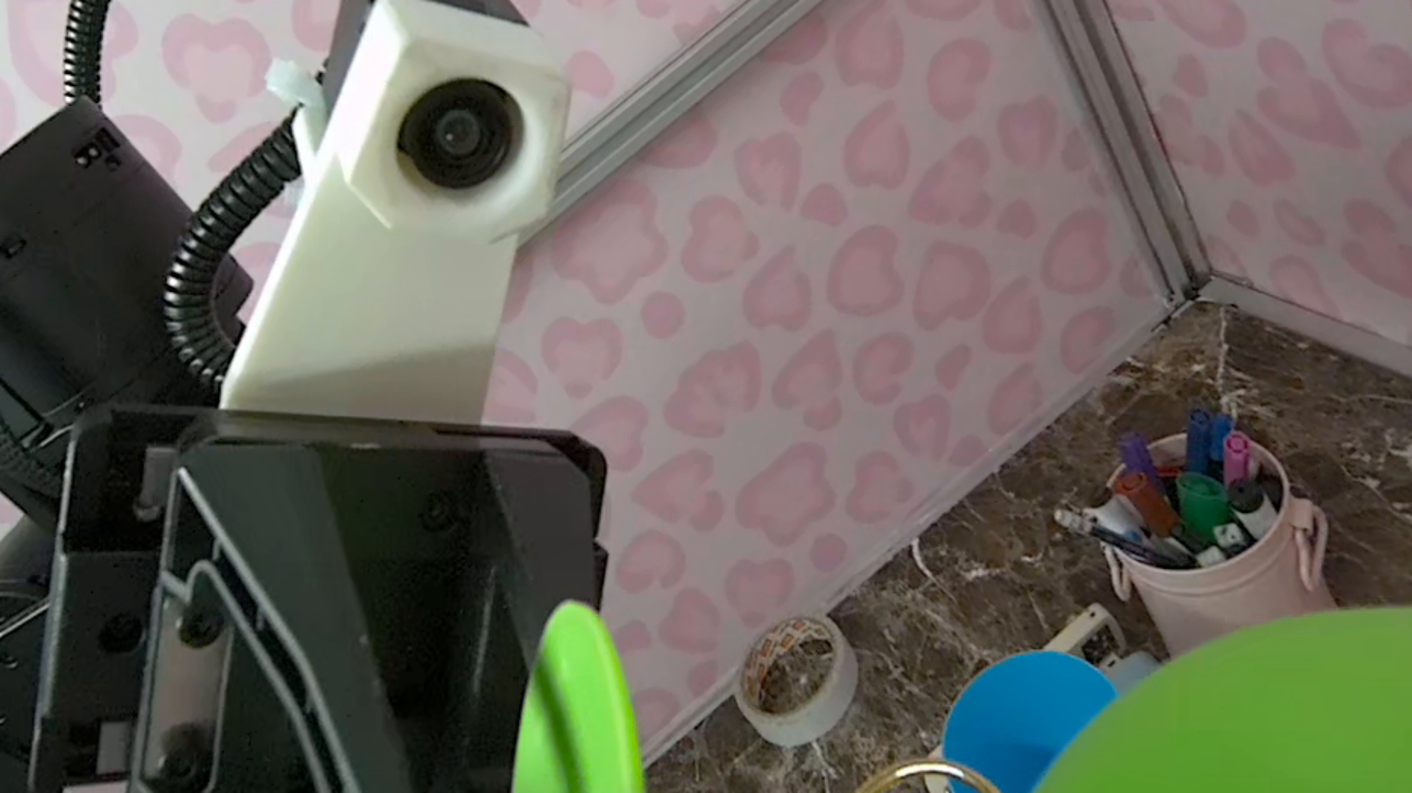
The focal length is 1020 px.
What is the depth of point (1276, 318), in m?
0.769
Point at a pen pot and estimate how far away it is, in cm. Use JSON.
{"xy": [1270, 581], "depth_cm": 52.2}
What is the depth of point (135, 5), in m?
0.625
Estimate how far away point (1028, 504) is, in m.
0.767
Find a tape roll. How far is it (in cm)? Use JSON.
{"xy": [796, 727], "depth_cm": 72.3}
